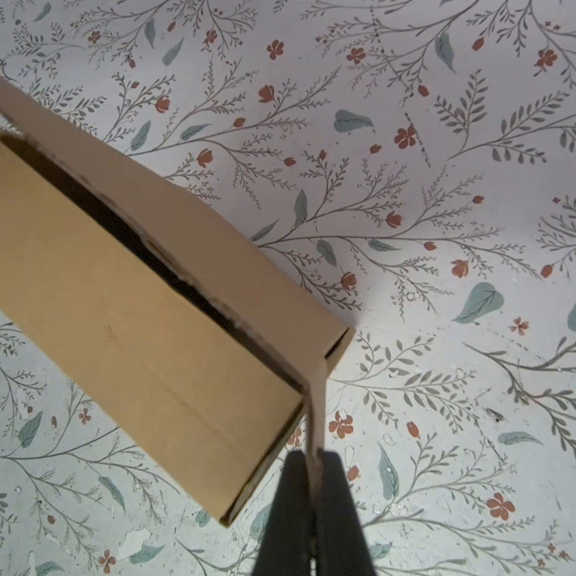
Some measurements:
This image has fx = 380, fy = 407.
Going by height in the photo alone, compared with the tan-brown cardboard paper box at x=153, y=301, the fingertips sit lower.
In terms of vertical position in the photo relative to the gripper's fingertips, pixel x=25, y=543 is further down.
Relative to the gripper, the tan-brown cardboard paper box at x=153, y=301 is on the left.
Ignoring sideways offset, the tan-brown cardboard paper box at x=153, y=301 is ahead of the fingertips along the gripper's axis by 5 cm.
